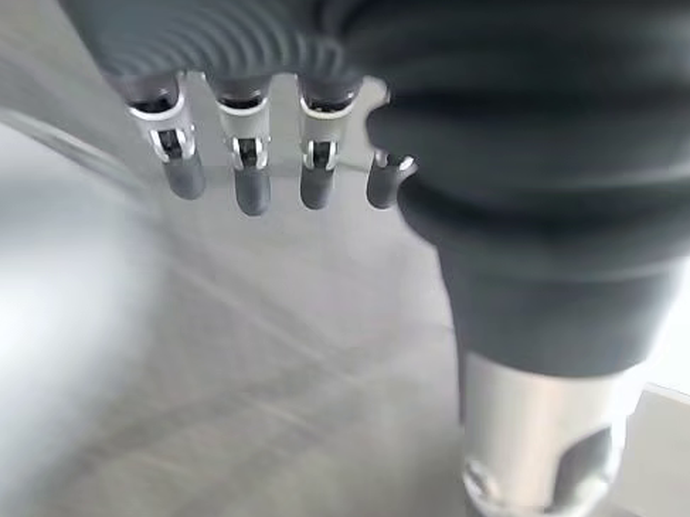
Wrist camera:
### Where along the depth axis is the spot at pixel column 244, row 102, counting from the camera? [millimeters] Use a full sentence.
The range from the camera to the spot at pixel column 244, row 102 is 143 millimeters.

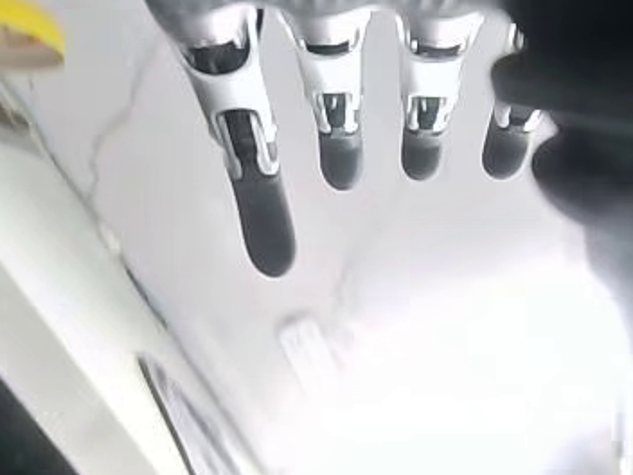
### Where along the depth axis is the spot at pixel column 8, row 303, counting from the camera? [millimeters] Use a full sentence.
The range from the camera to the spot at pixel column 8, row 303 is 375 millimeters.

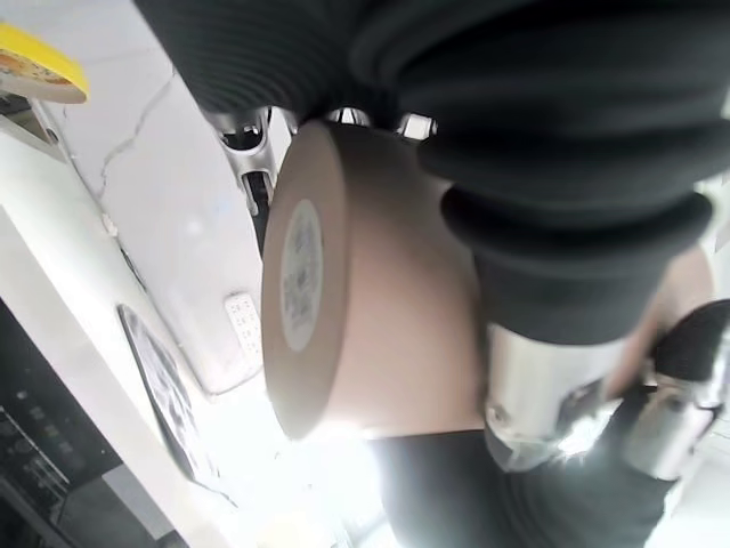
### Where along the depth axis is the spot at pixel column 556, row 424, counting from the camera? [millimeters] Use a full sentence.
The range from the camera to the spot at pixel column 556, row 424 is 84 millimeters.

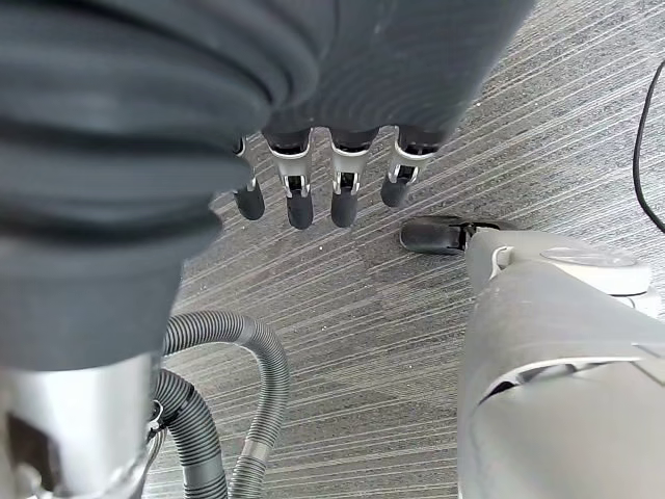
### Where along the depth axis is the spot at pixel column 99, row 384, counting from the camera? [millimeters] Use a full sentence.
The range from the camera to the spot at pixel column 99, row 384 is 77 millimeters.

